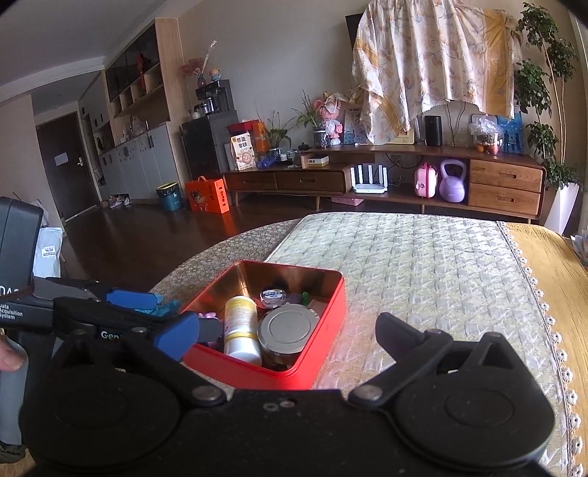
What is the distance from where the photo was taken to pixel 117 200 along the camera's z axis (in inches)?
150.95

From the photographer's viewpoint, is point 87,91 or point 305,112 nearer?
point 305,112

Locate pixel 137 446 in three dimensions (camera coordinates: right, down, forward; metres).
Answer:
(-0.028, 0.037, 0.035)

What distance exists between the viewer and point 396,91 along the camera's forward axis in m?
1.459

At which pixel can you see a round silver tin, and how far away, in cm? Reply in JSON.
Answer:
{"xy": [289, 327], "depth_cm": 30.1}

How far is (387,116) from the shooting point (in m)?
1.598

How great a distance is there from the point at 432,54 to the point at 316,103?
962 millimetres

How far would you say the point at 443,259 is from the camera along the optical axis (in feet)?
1.459

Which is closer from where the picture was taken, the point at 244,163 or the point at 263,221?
the point at 263,221

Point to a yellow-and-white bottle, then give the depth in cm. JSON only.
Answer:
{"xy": [241, 327], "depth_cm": 31.2}

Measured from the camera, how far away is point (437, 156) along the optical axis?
144.6cm

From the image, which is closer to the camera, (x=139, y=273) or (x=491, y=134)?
(x=491, y=134)

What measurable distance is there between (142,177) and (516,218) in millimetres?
3907

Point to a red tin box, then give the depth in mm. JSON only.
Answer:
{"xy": [257, 374], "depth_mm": 246}

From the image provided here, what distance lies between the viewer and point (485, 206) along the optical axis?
1.305m

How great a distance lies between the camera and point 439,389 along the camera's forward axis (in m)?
0.053

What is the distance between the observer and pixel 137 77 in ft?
8.174

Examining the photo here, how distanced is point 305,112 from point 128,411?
2.245 meters

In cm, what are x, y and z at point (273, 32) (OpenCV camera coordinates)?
(-12.4, -180.5, 173.2)

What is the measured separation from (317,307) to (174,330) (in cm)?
30.2
